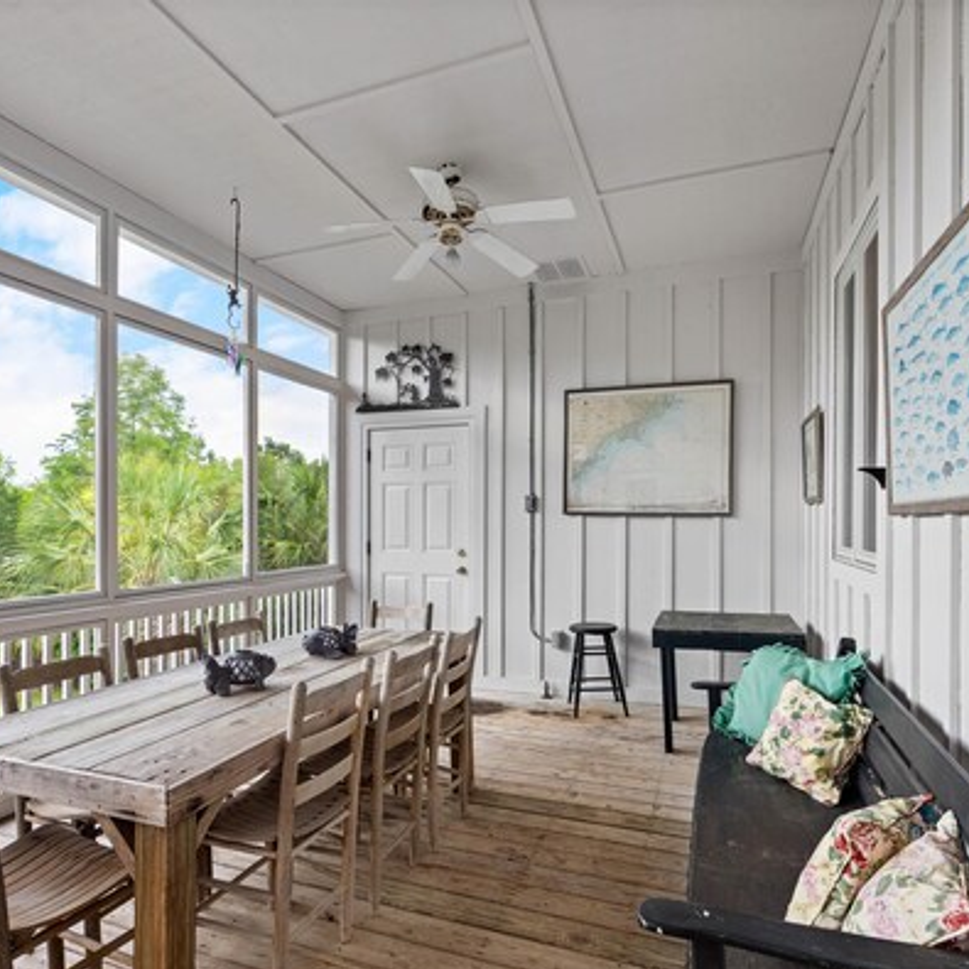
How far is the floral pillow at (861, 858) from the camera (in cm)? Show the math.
Endpoints: (918, 795), (802, 925)
Physical span ≈ 37.6 cm
Span in pixels = √((918 − 802)² + (925 − 795)²) = 174 px
Focal length ≈ 670 px
Distance = focal length × physical span ÷ span in pixels = 670 × 37.6 ÷ 174 = 144.8 cm
